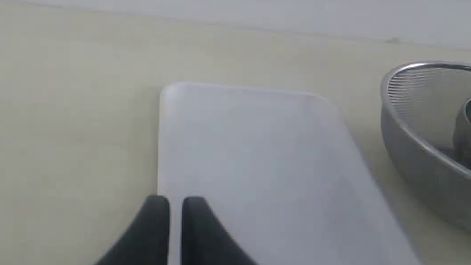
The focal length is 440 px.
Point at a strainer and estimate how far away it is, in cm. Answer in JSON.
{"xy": [426, 96], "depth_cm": 45.8}
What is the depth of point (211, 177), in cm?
38.6
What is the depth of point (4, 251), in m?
0.303
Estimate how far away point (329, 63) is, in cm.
61.4
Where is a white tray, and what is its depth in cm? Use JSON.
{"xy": [272, 158], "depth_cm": 41.8}
